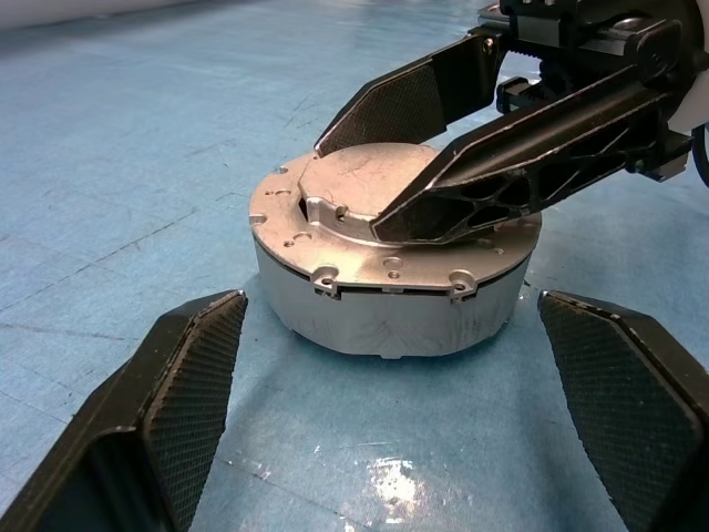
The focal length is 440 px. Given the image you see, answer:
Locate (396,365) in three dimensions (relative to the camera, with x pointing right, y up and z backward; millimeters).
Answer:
(13, -30, -136)

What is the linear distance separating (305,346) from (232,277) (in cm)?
4.6

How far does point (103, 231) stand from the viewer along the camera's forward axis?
189mm

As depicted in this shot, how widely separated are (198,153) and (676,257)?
248 millimetres

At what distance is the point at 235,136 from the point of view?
0.274 m

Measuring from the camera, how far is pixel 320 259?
118mm

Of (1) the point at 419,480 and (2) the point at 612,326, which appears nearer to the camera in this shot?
(2) the point at 612,326

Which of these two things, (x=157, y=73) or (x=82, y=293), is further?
(x=157, y=73)

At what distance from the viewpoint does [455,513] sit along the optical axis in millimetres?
102

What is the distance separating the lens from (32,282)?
16.2 centimetres

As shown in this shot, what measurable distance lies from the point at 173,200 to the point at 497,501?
186mm

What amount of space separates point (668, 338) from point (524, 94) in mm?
111

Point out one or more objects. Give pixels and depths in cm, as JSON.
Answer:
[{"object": "motor housing", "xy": [387, 290], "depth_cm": 11.1}]

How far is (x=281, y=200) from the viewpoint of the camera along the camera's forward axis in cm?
14.2

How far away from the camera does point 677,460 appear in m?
0.060

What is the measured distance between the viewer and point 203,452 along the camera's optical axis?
7.8cm

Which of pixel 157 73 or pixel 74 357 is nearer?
pixel 74 357

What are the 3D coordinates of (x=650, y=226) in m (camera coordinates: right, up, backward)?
(0.141, 0.021, -0.205)
